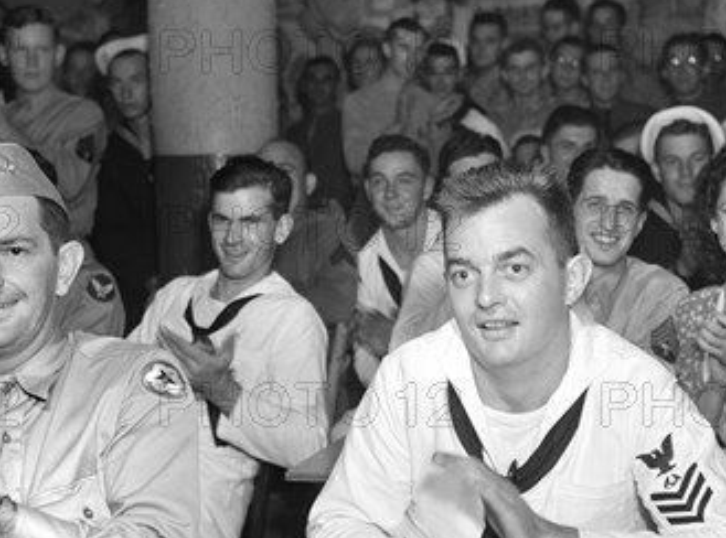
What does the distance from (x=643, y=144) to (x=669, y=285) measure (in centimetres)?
126

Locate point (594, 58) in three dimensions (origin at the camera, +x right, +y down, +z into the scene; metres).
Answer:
(1.14, -1.04, 8.26)

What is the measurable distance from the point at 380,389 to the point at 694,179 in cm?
272

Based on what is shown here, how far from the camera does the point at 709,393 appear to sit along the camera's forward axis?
425cm

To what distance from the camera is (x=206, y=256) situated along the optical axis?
6.51 m

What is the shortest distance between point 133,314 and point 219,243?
66.0 inches

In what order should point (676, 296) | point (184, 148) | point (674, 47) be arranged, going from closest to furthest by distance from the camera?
point (676, 296) → point (184, 148) → point (674, 47)

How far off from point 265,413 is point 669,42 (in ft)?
13.3

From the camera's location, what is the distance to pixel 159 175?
6.54 meters

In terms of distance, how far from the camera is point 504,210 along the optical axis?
10.1ft

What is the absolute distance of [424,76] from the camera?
780 cm

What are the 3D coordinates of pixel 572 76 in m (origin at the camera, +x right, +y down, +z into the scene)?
(1.05, -0.96, 8.37)

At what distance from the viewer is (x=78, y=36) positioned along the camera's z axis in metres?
11.3

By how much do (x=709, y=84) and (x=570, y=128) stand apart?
1.66m

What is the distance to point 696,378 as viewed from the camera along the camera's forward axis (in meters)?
4.31

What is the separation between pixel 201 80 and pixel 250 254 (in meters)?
1.83

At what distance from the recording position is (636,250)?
5239 millimetres

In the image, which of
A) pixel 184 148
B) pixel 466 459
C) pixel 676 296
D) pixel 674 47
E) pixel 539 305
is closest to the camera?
pixel 466 459

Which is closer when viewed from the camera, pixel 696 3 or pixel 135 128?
pixel 135 128

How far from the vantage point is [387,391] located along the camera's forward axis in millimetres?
3063

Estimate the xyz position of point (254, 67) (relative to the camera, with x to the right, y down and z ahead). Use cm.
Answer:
(-42, -79, 655)

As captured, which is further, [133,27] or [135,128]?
[133,27]

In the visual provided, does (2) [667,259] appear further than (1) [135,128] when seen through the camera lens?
No
